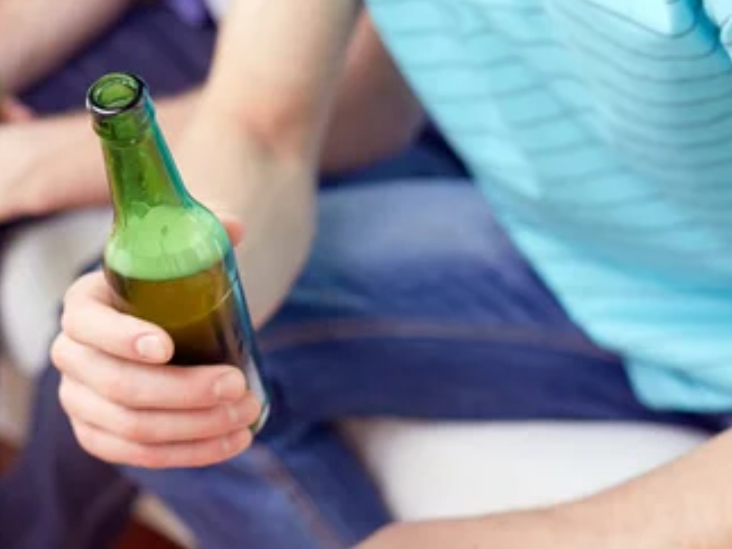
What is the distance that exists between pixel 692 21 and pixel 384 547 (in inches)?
13.6

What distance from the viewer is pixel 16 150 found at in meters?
1.14

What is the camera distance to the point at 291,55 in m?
0.95

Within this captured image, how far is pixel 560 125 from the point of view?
92 centimetres

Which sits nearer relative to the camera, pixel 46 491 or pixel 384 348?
pixel 384 348

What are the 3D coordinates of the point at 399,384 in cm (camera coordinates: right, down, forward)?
(2, 8, 103)

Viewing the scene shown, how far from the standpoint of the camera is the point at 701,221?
898 mm

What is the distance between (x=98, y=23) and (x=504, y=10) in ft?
1.96

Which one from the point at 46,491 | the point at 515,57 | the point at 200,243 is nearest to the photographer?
the point at 200,243

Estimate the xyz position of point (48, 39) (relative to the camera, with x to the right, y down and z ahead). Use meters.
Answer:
(-0.29, -0.21, 1.32)

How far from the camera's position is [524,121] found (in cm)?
93

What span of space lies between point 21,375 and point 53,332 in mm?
196

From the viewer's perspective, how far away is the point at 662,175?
87 centimetres

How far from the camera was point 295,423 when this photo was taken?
1.02 metres

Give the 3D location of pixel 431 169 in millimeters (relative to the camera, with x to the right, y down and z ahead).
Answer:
(56, -90, 1262)

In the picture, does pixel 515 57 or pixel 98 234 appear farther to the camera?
pixel 98 234

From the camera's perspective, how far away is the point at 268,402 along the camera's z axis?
885 mm

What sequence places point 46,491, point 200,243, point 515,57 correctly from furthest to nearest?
point 46,491, point 515,57, point 200,243

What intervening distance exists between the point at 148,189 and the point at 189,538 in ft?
2.01

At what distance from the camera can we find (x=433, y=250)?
41.3 inches

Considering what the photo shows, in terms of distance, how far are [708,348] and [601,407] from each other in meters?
0.10

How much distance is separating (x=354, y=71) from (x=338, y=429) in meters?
0.29

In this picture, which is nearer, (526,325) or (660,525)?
(660,525)
